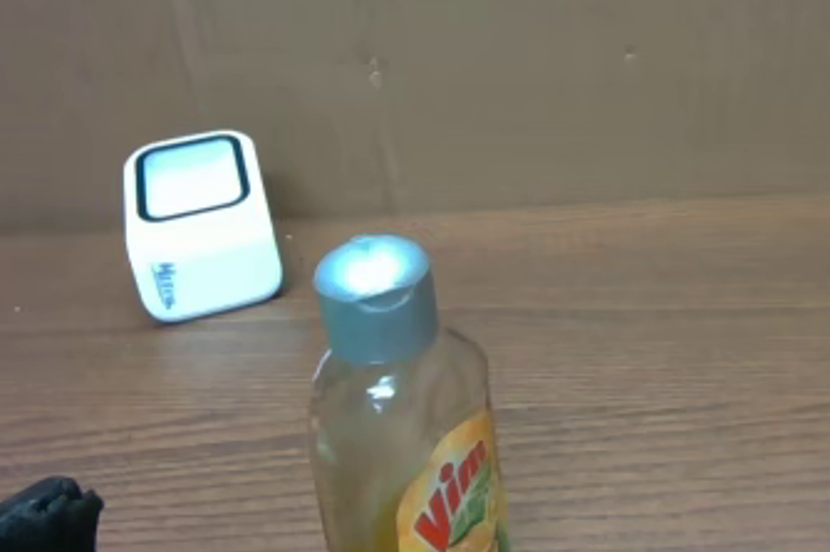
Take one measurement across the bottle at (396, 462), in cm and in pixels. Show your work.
Physical span ≈ 5.3 cm
Edge pixels: (316, 475), (495, 447)
Span in the image = √((495 − 316)² + (475 − 447)²) = 181 px
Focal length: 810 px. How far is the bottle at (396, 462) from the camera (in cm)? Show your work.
Distance from the camera = focal length × physical span ÷ span in the image = 810 × 5.3 ÷ 181 = 23.7 cm
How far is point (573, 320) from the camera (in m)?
0.484
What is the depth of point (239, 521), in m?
0.357
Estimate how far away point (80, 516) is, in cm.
9.2
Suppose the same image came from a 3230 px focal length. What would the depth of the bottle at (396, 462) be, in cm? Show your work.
Distance from the camera = focal length × physical span ÷ span in the image = 3230 × 5.3 ÷ 181 = 94.6 cm
